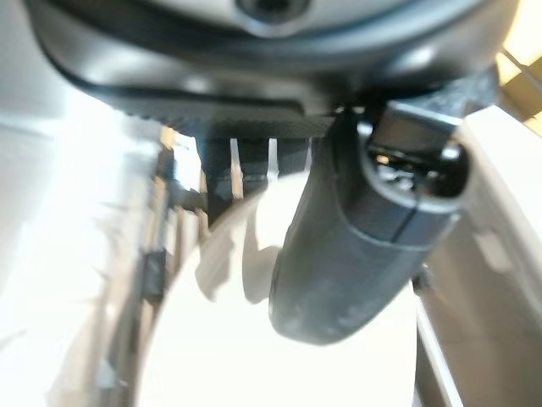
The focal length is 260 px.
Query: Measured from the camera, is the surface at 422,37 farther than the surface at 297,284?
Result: no
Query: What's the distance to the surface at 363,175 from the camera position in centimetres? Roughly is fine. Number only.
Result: 5
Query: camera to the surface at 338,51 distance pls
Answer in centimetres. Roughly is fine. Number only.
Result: 4
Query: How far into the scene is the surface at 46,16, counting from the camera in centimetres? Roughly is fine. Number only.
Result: 4
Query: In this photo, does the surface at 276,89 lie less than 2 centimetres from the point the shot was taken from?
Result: no
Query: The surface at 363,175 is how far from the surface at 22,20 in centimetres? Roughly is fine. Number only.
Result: 35
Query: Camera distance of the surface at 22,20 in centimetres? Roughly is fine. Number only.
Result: 22
